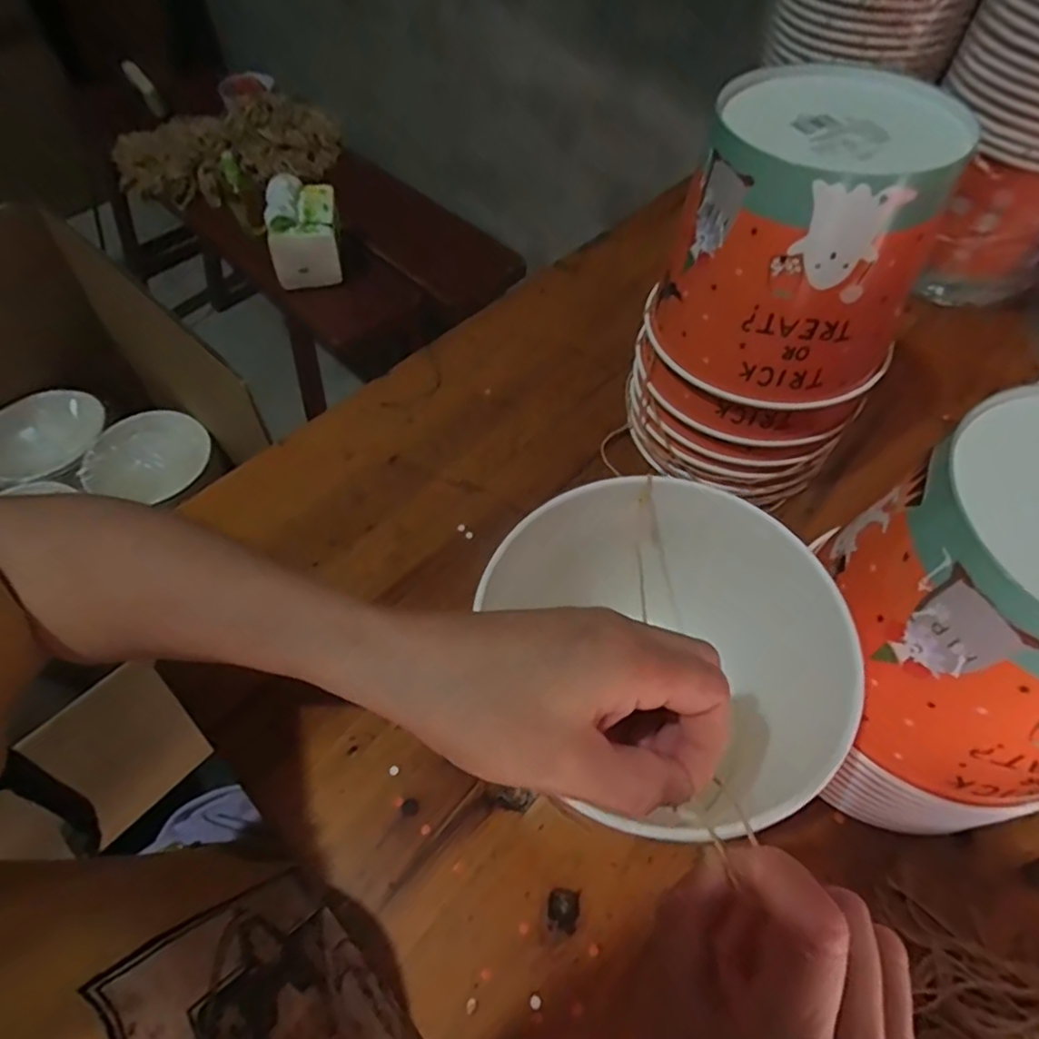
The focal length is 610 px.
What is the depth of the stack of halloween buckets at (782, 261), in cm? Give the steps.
Edge pixels: (866, 66), (715, 487)
Real span ≈ 29.7 cm
Span in the image = √((866 − 715)² + (487 − 66)²) = 447 px
Depth = focal length × real span / span in the image = 610 × 29.7 / 447 = 40.5 cm
